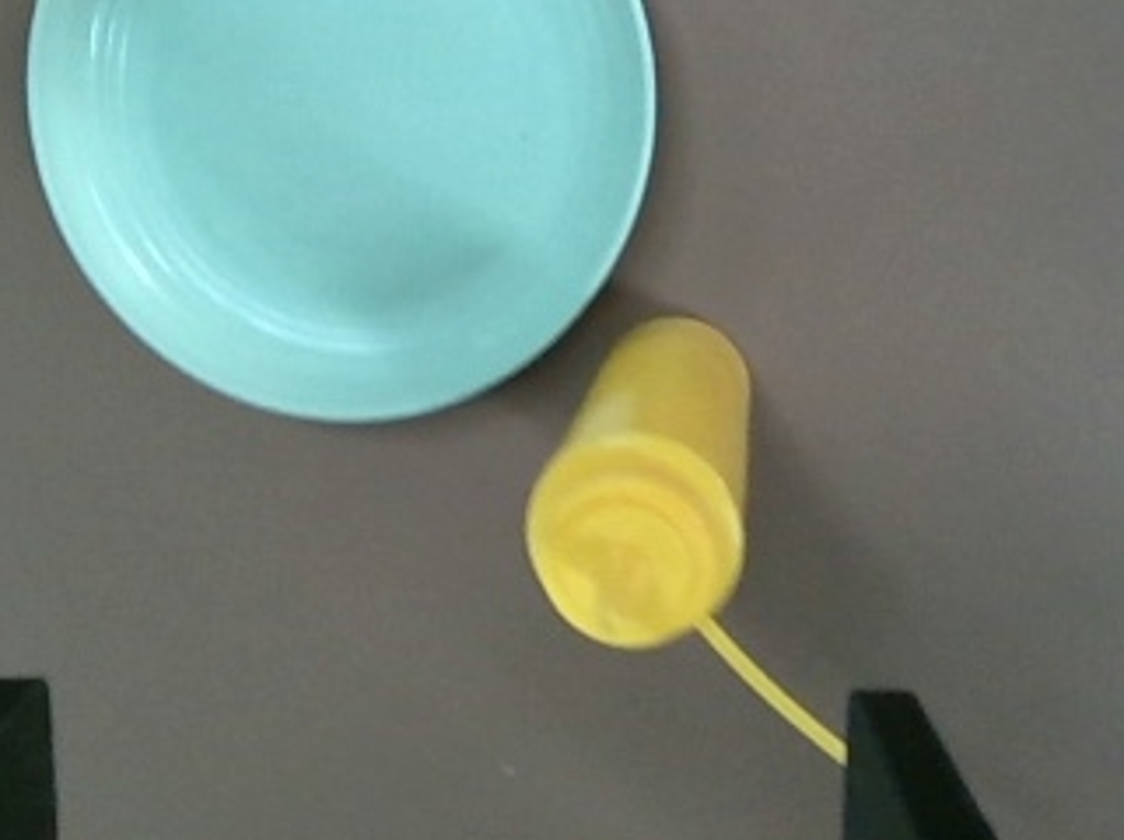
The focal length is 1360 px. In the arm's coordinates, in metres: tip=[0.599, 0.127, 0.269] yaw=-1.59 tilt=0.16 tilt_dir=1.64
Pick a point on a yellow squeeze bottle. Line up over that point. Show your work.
Yellow squeeze bottle: pixel (639, 498)
Going straight down, the gripper lands at: (645, 302)
Error right in the picture ≈ 0.010 m
Error up in the picture ≈ -0.015 m
Picture right, in the arm's axes = (cos(yaw), sin(yaw)) = (cos(-1.59), sin(-1.59)) = (-0.019, -1.000)
Picture up, in the arm's axes = (-sin(yaw), cos(yaw)) = (1.000, -0.019)
Move = error right × picture right + error up × picture up = 0.010 × (-0.019, -1.000) + (-0.015) × (1.000, -0.019) = (-0.015, -0.010) m
Goal = tip + move = (0.599, 0.127) + (-0.015, -0.010) = (0.584, 0.117) m
Length of the move = √((-0.015)² + (-0.010)²) = 0.018 m
Lined up to begin with (within 0.02 m)? 0.018 < 0.02, so yes
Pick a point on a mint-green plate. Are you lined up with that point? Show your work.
Mint-green plate: pixel (344, 47)
Going straight down, the gripper lands at: (645, 302)
Error right in the picture ≈ -0.095 m
Error up in the picture ≈ 0.081 m
Picture right, in the arm's axes = (cos(yaw), sin(yaw)) = (cos(-1.59), sin(-1.59)) = (-0.019, -1.000)
Picture up, in the arm's axes = (-sin(yaw), cos(yaw)) = (1.000, -0.019)
Move = error right × picture right + error up × picture up = -0.095 × (-0.019, -1.000) + 0.081 × (1.000, -0.019) = (0.083, 0.093) m
Goal = tip + move = (0.599, 0.127) + (0.083, 0.093) = (0.682, 0.220) m
Length of the move = √(0.083² + 0.093²) = 0.125 m
Lined up (within 0.02 m)? 0.125 ≥ 0.02, so no
